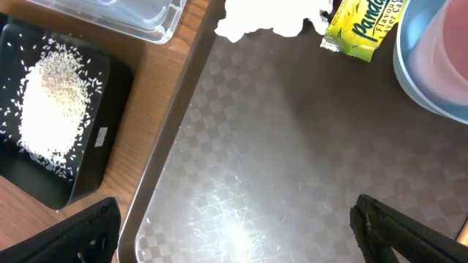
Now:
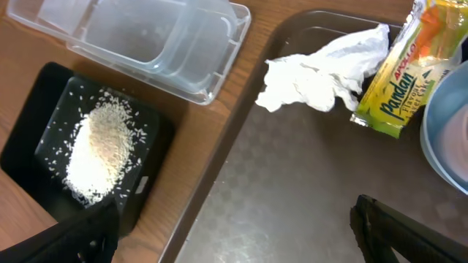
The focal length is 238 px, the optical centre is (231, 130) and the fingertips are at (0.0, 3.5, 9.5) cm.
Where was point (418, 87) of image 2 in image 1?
[394, 2]
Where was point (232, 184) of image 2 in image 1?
[197, 129]
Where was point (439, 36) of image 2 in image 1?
out of view
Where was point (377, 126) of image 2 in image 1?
[349, 50]
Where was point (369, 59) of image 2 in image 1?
out of view
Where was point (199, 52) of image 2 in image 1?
out of view
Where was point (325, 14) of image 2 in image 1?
out of view
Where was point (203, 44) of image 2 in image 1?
out of view
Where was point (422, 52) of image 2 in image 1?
out of view
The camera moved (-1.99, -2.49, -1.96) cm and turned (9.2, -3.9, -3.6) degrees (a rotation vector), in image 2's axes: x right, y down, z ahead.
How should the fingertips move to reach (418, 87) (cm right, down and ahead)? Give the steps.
Same point in image 1: (394, 2)
Lens distortion: small
Corrected for the turn = (394, 2) rotated by (-9.2, 3.9, 3.6) degrees = (413, 53)
Shift in y = 53 - 87 = -34 px
Pixels from centre = 53 - 130 = -77 px
Depth = (focal length * move down - pixels from centre * move ahead) / shift = (238 * (-2.49) - (-77) * (-1.96)) / (-34) = (-592.62 - 150.92) / (-34) = -743.54 / (-34) = 21.9 cm
Right of the camera ~ 17.4 cm
Down from the camera ~ -4.0 cm
Offset = (right, down, depth) - fingertips = (17.4, -4.0, 21.9) - (0.0, 3.5, 9.5) = (17.4, -7.5, 12.4) cm
Is that point where the fingertips would close? no
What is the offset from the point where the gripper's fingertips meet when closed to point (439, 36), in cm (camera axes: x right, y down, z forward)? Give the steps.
Same point in image 1: out of view, so can't triangulate
Depth by eye ~ 20.3 cm
Right of the camera ~ 17.9 cm
Down from the camera ~ -8.1 cm
Offset = (right, down, depth) - fingertips = (17.9, -8.1, 20.3) - (0.0, 3.5, 9.5) = (17.9, -11.6, 10.8) cm
Is that point where the fingertips would close? no
